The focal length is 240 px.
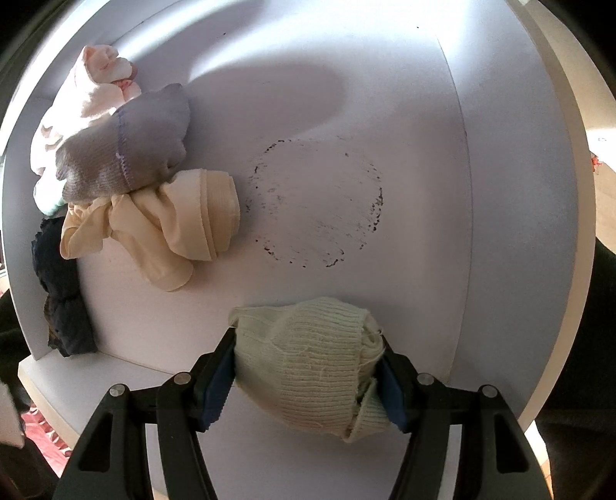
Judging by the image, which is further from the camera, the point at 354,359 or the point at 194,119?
the point at 194,119

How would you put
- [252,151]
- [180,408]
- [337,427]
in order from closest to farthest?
[180,408]
[337,427]
[252,151]

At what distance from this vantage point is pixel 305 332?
3.60 inches

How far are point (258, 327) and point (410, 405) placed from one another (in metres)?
0.07

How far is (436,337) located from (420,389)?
6.9cm

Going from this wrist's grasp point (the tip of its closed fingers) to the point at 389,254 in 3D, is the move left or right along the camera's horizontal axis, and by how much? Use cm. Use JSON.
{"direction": "right", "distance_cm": 4.3}

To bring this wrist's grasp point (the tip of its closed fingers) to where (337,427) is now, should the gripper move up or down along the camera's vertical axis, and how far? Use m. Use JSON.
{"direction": "down", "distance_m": 0.033}

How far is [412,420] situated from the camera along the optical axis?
60 mm

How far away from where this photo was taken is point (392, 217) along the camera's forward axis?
11.6cm

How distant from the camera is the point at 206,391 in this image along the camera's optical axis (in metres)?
0.07

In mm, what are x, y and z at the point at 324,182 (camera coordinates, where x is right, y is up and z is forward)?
(10, 42, 118)

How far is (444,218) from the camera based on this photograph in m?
0.11

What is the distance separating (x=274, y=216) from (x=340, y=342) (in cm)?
7.3

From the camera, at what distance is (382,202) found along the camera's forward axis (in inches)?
4.55

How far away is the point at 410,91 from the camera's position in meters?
0.10

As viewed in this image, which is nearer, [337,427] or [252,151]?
[337,427]

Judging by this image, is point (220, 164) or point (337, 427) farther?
point (220, 164)

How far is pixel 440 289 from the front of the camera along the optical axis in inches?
4.71

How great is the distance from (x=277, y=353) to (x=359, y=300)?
5.7cm

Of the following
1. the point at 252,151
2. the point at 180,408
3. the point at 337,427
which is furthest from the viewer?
the point at 252,151

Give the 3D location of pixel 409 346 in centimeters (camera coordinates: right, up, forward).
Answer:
(6.3, -5.1, 12.8)

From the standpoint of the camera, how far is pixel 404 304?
124mm

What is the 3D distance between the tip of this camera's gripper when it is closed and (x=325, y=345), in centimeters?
4.2

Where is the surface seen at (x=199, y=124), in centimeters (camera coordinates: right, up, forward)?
(-6.7, 8.8, 12.0)

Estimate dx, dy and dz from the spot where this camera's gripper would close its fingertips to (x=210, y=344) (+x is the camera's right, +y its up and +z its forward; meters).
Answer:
(-0.065, -0.018, 0.016)

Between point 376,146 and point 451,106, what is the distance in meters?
0.06

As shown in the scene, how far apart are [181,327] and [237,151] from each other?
4.74 inches
